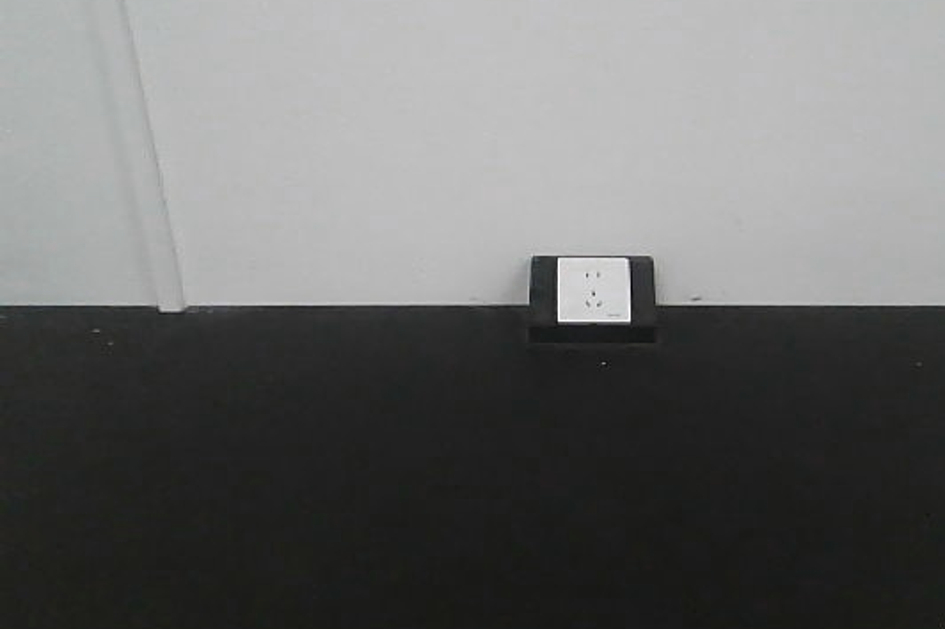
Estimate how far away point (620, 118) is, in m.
0.984
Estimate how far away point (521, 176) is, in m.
1.012
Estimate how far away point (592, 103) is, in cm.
97.7
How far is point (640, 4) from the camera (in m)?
0.930
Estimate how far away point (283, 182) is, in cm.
101.2
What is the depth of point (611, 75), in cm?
96.2
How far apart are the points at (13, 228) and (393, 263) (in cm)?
44.7
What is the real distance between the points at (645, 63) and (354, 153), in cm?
34.3
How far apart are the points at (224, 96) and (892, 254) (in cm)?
80.2
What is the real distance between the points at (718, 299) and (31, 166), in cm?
81.6
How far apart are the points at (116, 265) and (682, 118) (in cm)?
70.1
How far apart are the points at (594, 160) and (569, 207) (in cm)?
6.4
